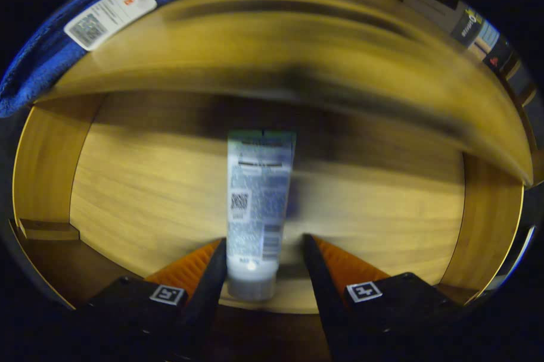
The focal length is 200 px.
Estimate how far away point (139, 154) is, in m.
0.152
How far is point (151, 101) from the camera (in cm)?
15.4
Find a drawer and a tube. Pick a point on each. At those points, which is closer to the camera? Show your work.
Drawer: at (131, 195), depth ≈ 14.9 cm
Tube: at (257, 207), depth ≈ 11.9 cm
Comparison: 11.9 < 14.9
Closer to the camera: tube
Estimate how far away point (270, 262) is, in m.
0.121
